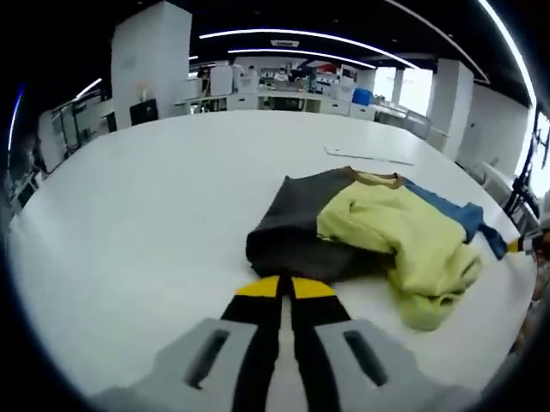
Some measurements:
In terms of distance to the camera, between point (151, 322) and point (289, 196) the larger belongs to point (289, 196).
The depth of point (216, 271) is 6.7 inches.
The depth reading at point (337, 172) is 12.1 inches.
